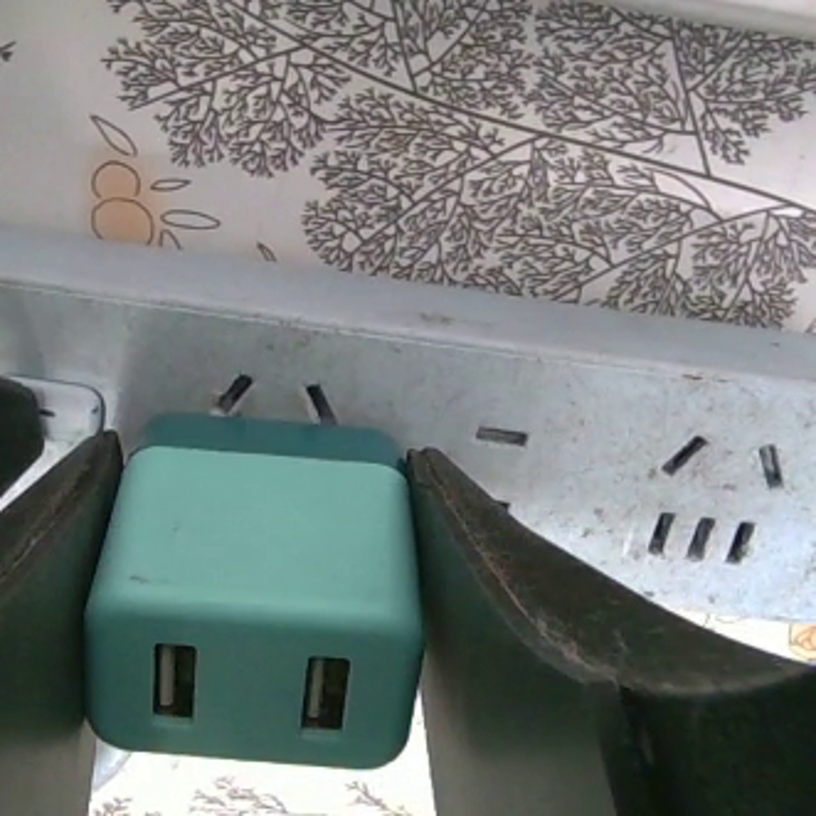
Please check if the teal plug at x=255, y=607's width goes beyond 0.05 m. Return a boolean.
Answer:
false
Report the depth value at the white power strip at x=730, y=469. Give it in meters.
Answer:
0.149 m
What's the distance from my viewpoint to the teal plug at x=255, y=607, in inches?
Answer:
4.4 in
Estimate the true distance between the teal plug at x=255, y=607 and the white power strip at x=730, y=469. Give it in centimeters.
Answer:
8.3 cm
